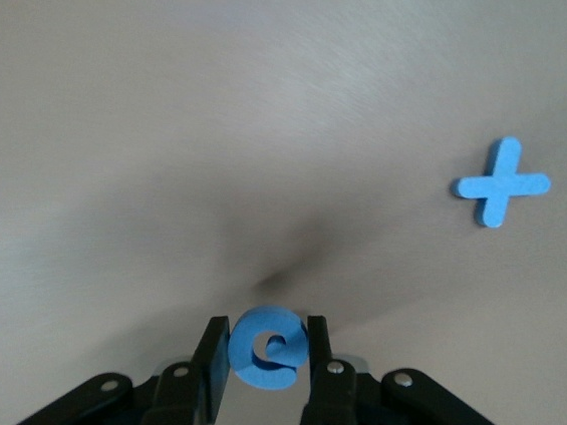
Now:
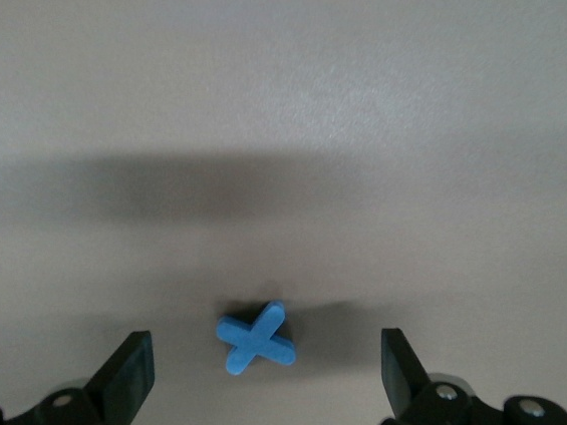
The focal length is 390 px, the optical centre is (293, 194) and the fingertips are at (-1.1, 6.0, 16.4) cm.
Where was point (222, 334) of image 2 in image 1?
[466, 190]
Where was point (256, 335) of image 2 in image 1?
[501, 176]
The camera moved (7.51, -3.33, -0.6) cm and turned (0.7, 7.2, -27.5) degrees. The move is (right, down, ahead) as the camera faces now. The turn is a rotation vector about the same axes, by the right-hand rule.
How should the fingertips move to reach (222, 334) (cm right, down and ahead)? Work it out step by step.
Same point in image 1: (466, 190)
Lens distortion: small
Without the rotation = (466, 190) rotated by (-0.7, -7.2, 27.5) degrees = (394, 260)
Shift in x = 394 - 222 = 172 px
Pixels from centre = 394 - 293 = 101 px
Depth = (focal length * move right - pixels from centre * move ahead) / shift = (390 * 7.51 - 101 * (-0.6)) / 172 = (2928.9 - (-60.6)) / 172 = 2989.5 / 172 = 17.4 cm
Right of the camera = (x - centre x) * depth / focal length = (222 - 293) * 17.4 / 390 = -3.2 cm
Down from the camera = (y - centre y) * depth / focal length = (334 - 194) * 17.4 / 390 = 6.2 cm
From the fingertips = (right, down, depth) - fingertips = (-3.2, 6.2, 17.4) - (-1.1, 6.0, 16.4) = (-2.1, 0.2, 1.0) cm
Would the fingertips close on that exact spot? maybe
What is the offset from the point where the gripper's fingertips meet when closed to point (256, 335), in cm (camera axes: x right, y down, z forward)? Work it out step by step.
Same point in image 1: (501, 176)
Lens distortion: small
Without the rotation = (501, 176) rotated by (-0.7, -7.2, 27.5) degrees = (428, 263)
Shift in x = 428 - 256 = 172 px
Pixels from centre = 428 - 293 = 135 px
Depth = (focal length * move right - pixels from centre * move ahead) / shift = (390 * 7.51 - 135 * (-0.6)) / 172 = (2928.9 - (-81)) / 172 = 3009.9 / 172 = 17.5 cm
Right of the camera = (x - centre x) * depth / focal length = (256 - 293) * 17.5 / 390 = -1.7 cm
Down from the camera = (y - centre y) * depth / focal length = (335 - 194) * 17.5 / 390 = 6.3 cm
From the fingertips = (right, down, depth) - fingertips = (-1.7, 6.3, 17.5) - (-1.1, 6.0, 16.4) = (-0.6, 0.3, 1.1) cm
Would the fingertips close on that exact spot? maybe
